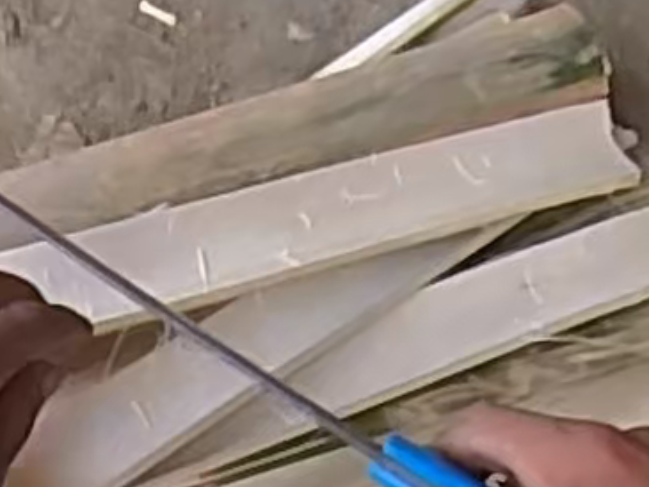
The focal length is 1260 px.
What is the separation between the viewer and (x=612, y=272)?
2.311 feet

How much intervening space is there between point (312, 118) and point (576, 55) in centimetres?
15.9

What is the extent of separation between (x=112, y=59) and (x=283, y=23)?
11.6cm

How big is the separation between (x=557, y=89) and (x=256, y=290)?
218mm

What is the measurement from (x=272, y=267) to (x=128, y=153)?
0.096 m

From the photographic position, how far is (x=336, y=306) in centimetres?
66.0

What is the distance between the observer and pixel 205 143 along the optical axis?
0.658 m

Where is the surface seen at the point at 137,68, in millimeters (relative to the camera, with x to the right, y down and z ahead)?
(-119, -112, 798)

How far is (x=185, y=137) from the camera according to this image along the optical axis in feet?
2.165

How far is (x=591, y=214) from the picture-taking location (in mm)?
725

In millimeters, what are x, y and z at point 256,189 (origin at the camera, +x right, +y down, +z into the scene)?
(-35, -28, 649)

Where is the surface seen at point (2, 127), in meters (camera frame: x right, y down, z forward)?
(-0.198, -0.072, 0.763)

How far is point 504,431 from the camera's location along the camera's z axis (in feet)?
1.271

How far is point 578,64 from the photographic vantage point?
2.392ft

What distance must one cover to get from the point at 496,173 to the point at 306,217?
121mm

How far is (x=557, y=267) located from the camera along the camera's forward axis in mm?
703

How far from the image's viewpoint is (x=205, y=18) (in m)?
0.829
